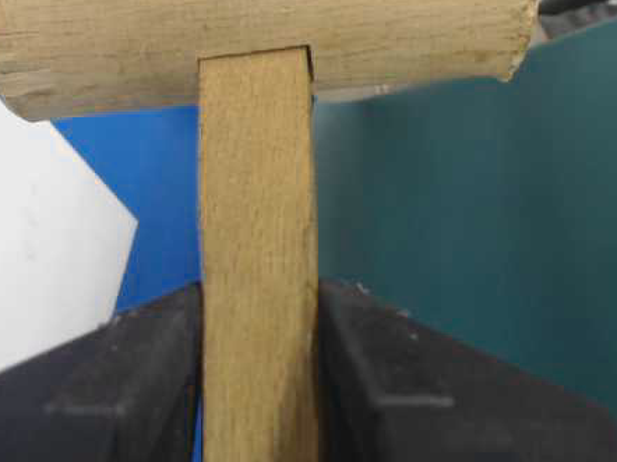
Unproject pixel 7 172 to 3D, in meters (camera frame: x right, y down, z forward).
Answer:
(-0.151, -0.029, 0.449)

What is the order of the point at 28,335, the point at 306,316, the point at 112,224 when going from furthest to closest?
1. the point at 112,224
2. the point at 28,335
3. the point at 306,316

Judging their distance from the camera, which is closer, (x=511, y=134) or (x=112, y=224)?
(x=112, y=224)

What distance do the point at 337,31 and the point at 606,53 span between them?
0.52 m

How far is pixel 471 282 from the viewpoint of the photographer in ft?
1.90

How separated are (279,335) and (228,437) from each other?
0.02m

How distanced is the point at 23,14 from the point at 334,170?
1.945 ft

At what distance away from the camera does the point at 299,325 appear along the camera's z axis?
138mm

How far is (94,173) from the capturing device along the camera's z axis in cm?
52.0

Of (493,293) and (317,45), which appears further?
(493,293)

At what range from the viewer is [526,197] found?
590 mm

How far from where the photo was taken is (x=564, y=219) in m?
0.56

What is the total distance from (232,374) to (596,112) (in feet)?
1.68

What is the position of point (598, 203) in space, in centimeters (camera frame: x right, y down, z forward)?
(17.2, -1.6, 55.0)

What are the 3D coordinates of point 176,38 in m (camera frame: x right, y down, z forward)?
(-0.022, -0.033, 0.154)

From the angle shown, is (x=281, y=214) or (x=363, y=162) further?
(x=363, y=162)

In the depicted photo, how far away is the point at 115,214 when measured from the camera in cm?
52.7

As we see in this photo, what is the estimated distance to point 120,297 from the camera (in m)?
0.51

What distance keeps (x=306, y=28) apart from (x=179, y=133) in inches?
19.44

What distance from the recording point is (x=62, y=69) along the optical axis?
15.5cm

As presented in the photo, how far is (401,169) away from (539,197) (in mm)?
135

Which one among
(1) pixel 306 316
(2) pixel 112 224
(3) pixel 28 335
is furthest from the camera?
(2) pixel 112 224

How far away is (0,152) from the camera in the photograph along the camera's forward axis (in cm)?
44.9
